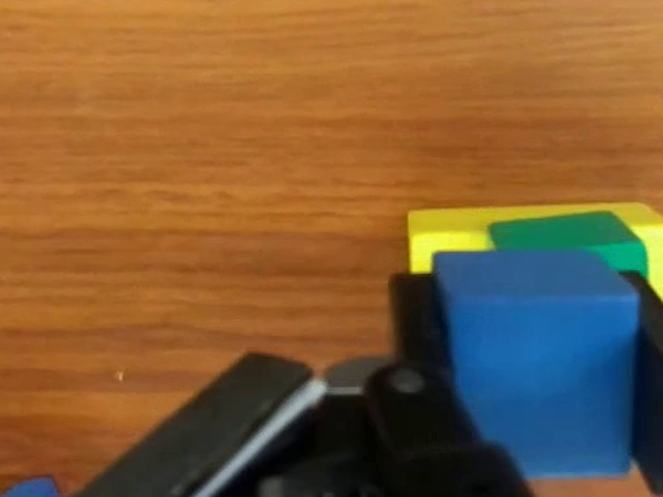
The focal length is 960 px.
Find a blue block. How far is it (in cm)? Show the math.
Location: (539, 304)
Opposite edges: (536, 251), (536, 475)
Size in pixels = 475 - 251 = 224 px
Real size ≈ 3.9 cm
Depth = focal length * real size / size in pixels = 960 * 3.9 / 224 = 16.7 cm
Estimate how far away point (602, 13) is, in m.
0.242
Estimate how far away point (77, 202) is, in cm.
25.5
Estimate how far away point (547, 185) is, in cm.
25.0
